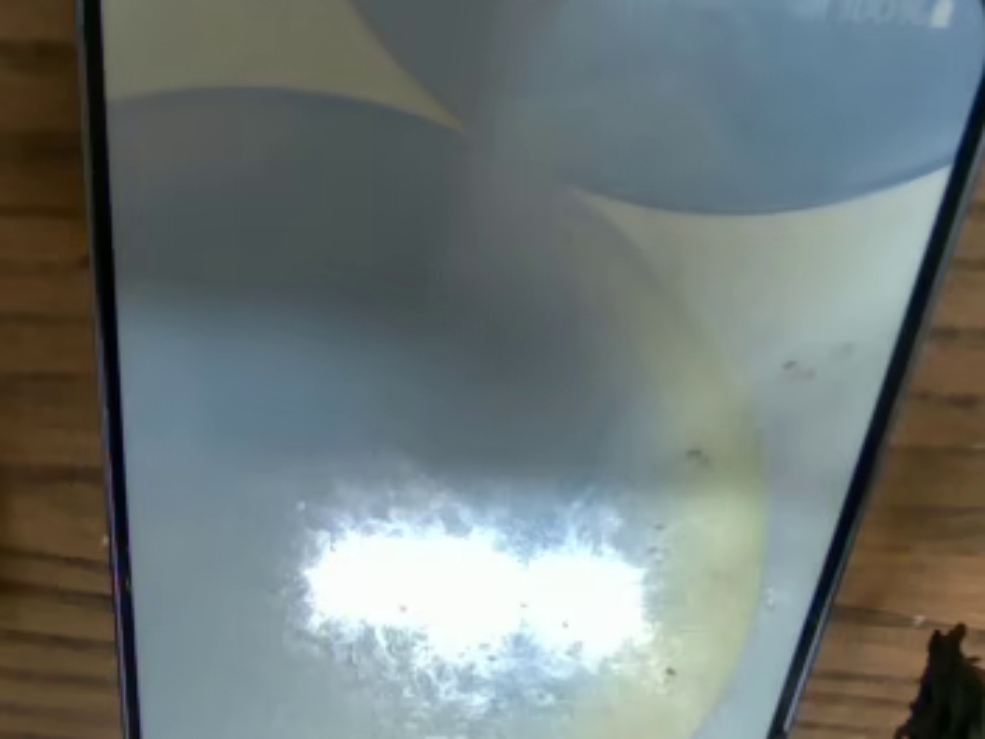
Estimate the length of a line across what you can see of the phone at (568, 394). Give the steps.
Actual size ≈ 7.9 cm
Edge pixels: (104, 394), (896, 394)
Apparent size = 896 - 104 = 792 px
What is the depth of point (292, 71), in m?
0.079
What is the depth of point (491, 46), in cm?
7.7
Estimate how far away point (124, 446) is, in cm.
9.4
